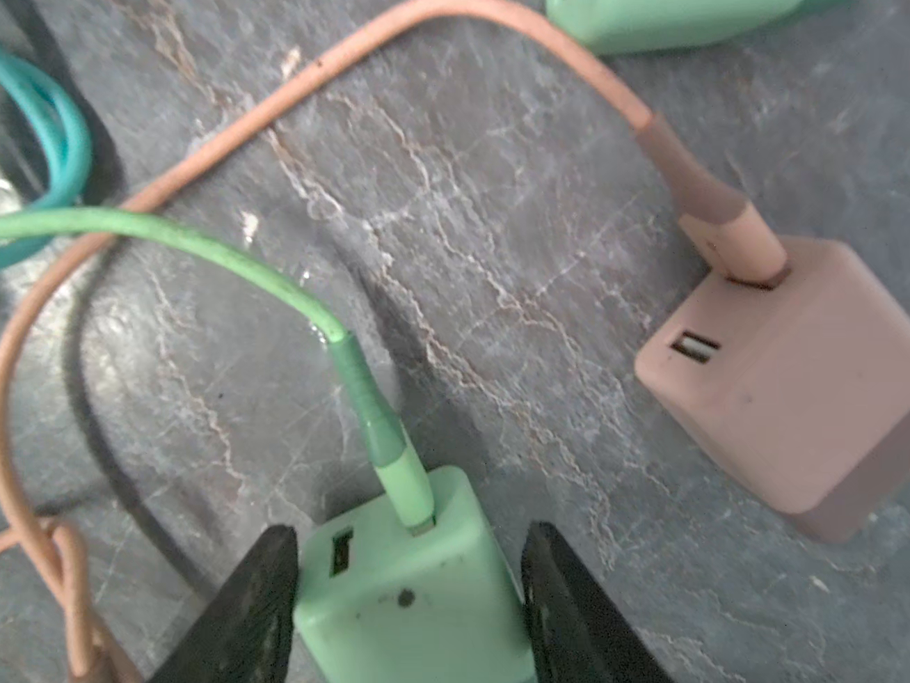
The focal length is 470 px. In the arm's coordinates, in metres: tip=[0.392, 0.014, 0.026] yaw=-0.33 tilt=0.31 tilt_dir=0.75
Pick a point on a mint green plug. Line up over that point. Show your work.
Mint green plug: at (406, 614)
Going straight down, the gripper lands at: (414, 563)
Error right in the picture ≈ -0.004 m
Error up in the picture ≈ 0.003 m
Picture right, in the arm's axes = (cos(yaw), sin(yaw)) = (cos(-0.33), sin(-0.33)) = (0.946, -0.324)
Picture up, in the arm's axes = (-sin(yaw), cos(yaw)) = (0.324, 0.946)
Move = error right * picture right + error up * picture up = -0.004 * (0.946, -0.324) + 0.003 * (0.324, 0.946) = (-0.003, 0.004) m
New position = tip + move = (0.392, 0.014) + (-0.003, 0.004) = (0.389, 0.018) m
Length of the move = sqrt((-0.003)^2 + 0.004^2) = 0.005 m
Already lined up (within 0.02 m)? 0.005 < 0.02, so yes
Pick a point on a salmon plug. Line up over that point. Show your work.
Salmon plug: at (796, 391)
Going straight down, the gripper lands at: (414, 563)
Error right in the picture ≈ 0.070 m
Error up in the picture ≈ 0.036 m
Picture right, in the arm's axes = (cos(yaw), sin(yaw)) = (cos(-0.33), sin(-0.33)) = (0.946, -0.324)
Picture up, in the arm's axes = (-sin(yaw), cos(yaw)) = (0.324, 0.946)
Move = error right * picture right + error up * picture up = 0.070 * (0.946, -0.324) + 0.036 * (0.324, 0.946) = (0.078, 0.011) m
New position = tip + move = (0.392, 0.014) + (0.078, 0.011) = (0.470, 0.025) m
Length of the move = sqrt(0.078^2 + 0.011^2) = 0.079 m
Already lined up (within 0.02 m)? 0.079 >= 0.02, so no
